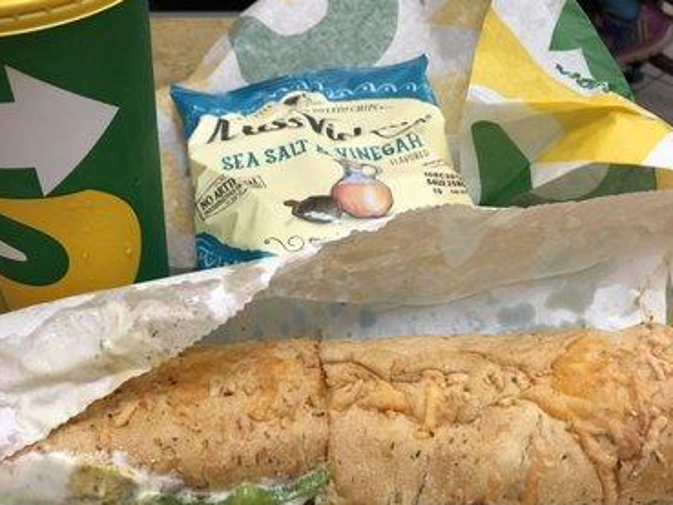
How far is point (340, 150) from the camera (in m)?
0.359
